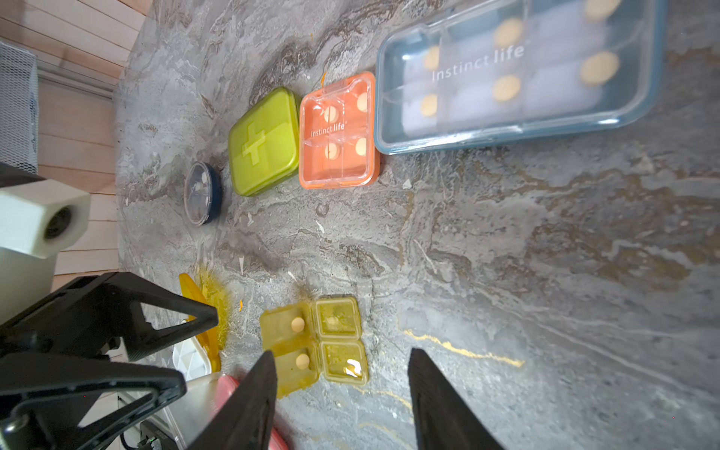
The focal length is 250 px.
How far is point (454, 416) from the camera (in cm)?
6.3
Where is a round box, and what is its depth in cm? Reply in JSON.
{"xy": [203, 192], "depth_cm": 30.5}
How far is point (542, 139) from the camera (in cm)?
12.3
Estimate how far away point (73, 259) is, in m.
0.580
